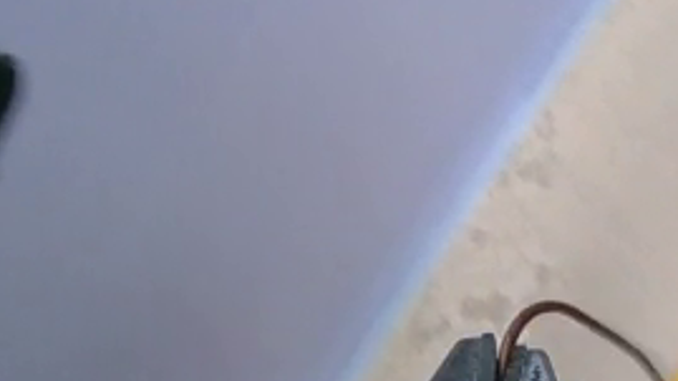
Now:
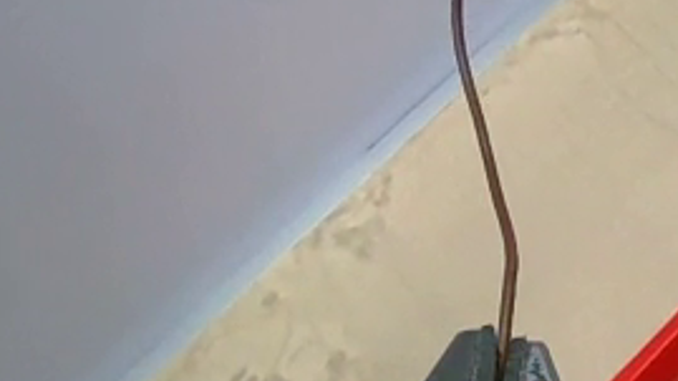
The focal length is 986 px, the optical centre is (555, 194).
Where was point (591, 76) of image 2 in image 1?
out of view
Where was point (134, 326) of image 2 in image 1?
[378, 278]
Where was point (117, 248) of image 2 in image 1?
[351, 219]
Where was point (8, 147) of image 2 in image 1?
[256, 160]
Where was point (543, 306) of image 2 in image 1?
out of view
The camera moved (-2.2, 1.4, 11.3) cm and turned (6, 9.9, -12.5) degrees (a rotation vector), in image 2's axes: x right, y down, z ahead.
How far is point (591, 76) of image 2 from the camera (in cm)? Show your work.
In image 1: out of view, so can't triangulate
Depth by eye ≈ 74.4 cm
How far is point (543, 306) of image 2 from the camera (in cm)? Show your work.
In image 1: out of view, so can't triangulate
Depth by eye ≈ 62.8 cm
